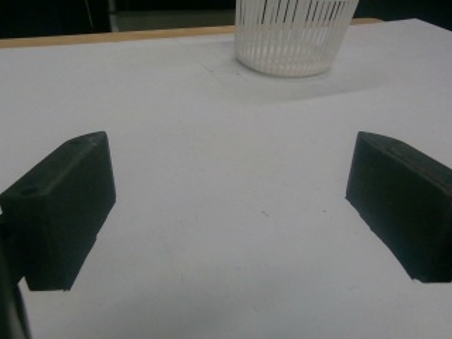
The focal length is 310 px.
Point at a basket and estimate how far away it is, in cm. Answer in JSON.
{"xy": [291, 36], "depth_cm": 31.5}
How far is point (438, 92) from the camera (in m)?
0.35
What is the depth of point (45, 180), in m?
0.07
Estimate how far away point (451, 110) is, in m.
0.32
